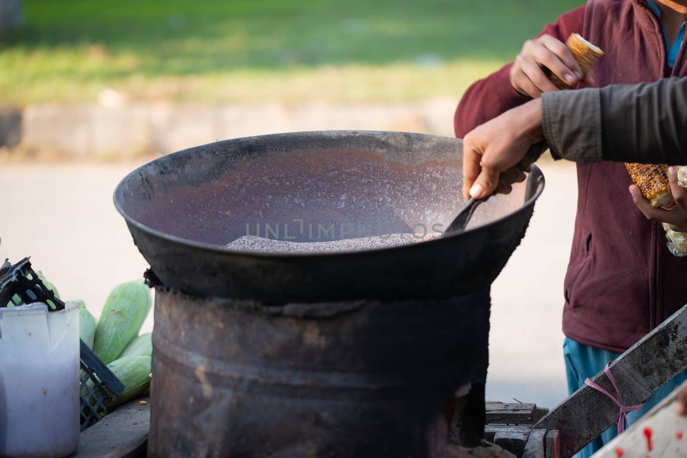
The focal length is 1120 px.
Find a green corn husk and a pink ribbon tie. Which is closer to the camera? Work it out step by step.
Green corn husk: pixel (121, 319), depth ≈ 175.5 cm
Pink ribbon tie: pixel (615, 399), depth ≈ 139.0 cm
Depths: 139.0 < 175.5
Closer to the camera: pink ribbon tie
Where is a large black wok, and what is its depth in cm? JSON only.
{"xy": [320, 200], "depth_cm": 150.3}
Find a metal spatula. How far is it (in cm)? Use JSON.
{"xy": [502, 183], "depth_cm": 126.6}
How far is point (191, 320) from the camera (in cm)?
119.7
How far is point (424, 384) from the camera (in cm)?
118.5
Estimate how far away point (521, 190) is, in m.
1.335
